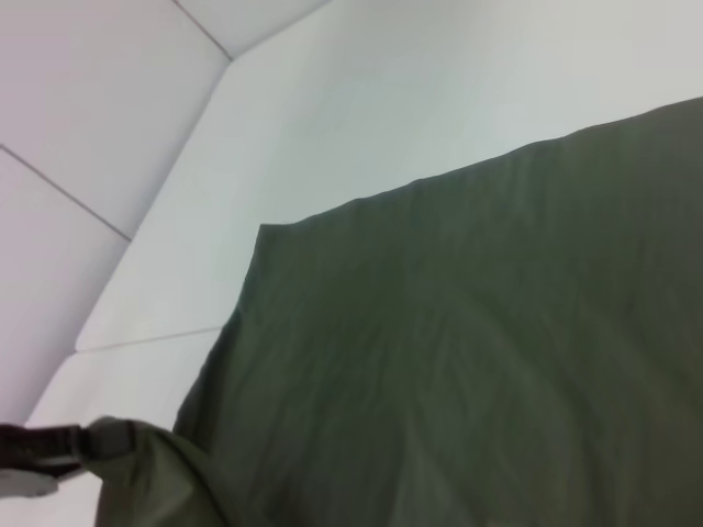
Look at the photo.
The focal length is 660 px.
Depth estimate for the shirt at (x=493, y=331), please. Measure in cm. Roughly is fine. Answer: About 43 centimeters.
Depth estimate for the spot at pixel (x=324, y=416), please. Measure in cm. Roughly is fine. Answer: Close to 49 centimeters.
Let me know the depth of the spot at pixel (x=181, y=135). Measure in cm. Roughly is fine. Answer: I'd say 111 centimeters.
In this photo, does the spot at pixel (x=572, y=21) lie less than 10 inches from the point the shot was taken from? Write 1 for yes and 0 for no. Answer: 0
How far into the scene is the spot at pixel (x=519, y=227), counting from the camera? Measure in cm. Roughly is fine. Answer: 48 centimeters, roughly.
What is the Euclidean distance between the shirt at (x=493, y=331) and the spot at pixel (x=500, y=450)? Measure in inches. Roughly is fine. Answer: Best guess: 3 inches.
